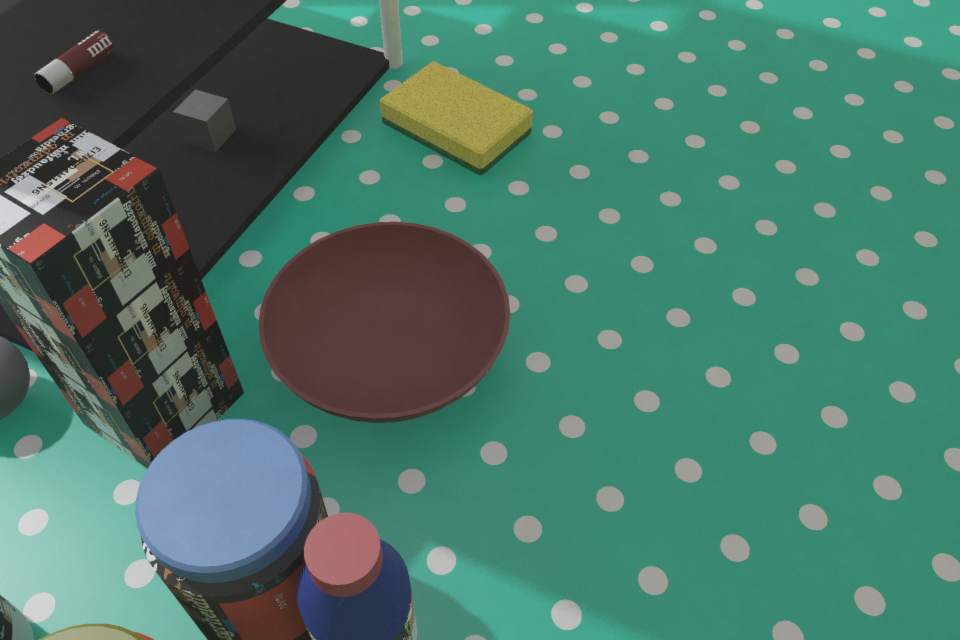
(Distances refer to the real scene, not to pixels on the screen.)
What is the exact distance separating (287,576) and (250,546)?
3.0 centimetres

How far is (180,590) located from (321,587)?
74mm

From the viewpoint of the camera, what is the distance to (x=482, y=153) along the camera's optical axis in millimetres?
655

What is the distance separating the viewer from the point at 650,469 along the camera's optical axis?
1.685ft

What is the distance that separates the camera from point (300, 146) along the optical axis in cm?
68.0

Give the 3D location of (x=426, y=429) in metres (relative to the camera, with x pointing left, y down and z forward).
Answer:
(0.033, 0.069, 0.529)

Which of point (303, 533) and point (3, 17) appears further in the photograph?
point (3, 17)

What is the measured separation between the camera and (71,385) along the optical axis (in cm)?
47.1

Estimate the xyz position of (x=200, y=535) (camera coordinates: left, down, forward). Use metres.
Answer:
(0.118, 0.091, 0.357)

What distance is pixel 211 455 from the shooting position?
38.1 centimetres

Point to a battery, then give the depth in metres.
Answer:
(74,62), 0.503 metres

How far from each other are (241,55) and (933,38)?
64.3 centimetres

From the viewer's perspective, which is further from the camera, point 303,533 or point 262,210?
point 262,210

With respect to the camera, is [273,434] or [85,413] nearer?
[273,434]

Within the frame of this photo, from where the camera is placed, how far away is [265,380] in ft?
1.806

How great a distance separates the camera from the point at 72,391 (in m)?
0.480

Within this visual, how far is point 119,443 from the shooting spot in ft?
1.656

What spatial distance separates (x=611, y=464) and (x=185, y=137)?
0.424 metres

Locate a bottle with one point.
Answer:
(354, 584)
